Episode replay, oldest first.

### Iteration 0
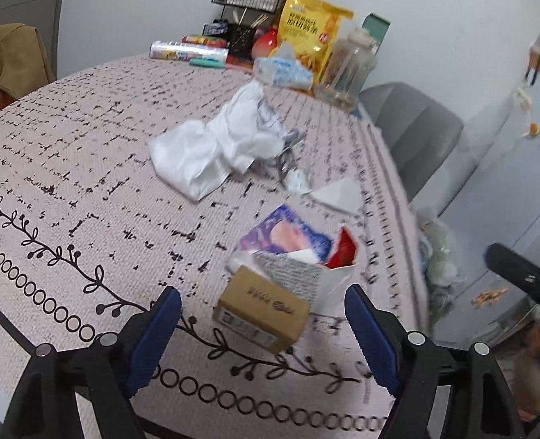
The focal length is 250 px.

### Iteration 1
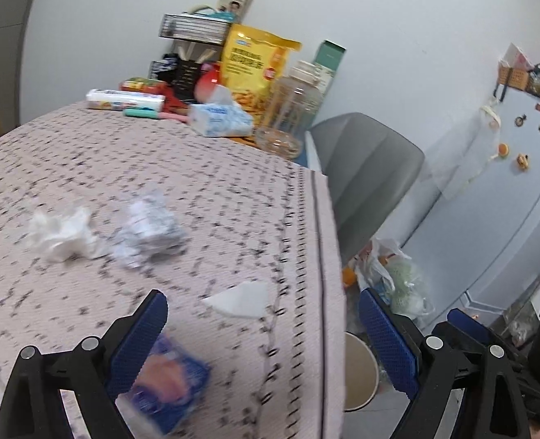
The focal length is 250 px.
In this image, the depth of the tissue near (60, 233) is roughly 17.3 centimeters.
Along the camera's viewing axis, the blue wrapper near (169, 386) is 13.8 centimeters out.
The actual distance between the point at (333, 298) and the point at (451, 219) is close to 98.1 centimeters.
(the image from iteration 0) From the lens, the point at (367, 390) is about 13.1 centimeters away.
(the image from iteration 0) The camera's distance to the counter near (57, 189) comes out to 15.9 centimeters.
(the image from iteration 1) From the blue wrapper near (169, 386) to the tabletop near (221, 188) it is 29.4 centimeters.
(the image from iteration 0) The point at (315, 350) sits 14.4 centimeters from the camera.
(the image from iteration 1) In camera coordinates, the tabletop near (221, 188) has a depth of 38.2 centimeters.
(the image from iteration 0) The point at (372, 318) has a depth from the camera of 8.4 centimeters.
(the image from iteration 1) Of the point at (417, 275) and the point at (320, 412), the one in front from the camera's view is the point at (320, 412).
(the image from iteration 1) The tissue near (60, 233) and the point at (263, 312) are 21.3 centimeters apart.
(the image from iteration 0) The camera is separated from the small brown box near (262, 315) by 11.6 centimeters.
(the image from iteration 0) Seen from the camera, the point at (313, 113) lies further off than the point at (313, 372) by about 33.8 centimeters.
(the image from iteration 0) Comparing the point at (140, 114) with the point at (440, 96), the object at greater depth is the point at (440, 96).
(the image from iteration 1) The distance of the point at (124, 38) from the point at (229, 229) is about 113.0 centimeters.
